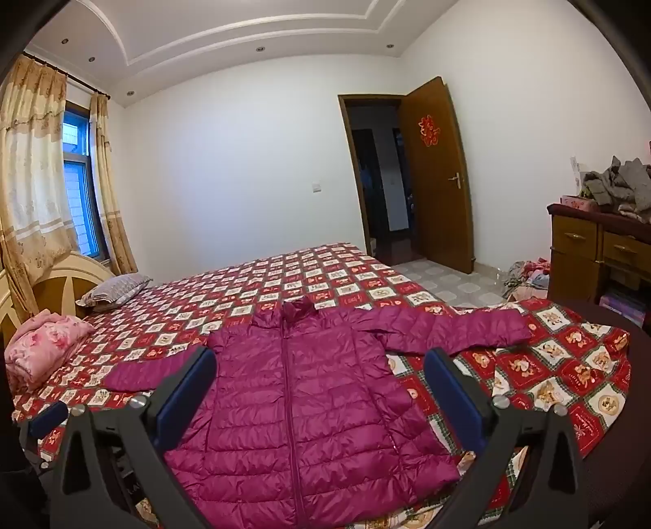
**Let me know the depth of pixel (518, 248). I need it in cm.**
152.3 cm

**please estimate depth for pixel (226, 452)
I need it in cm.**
29.4 cm

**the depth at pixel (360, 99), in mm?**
2225 mm

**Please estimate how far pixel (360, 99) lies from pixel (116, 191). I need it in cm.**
280.7 cm

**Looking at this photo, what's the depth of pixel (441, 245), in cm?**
251.8 cm

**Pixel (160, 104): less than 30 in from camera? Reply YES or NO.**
NO

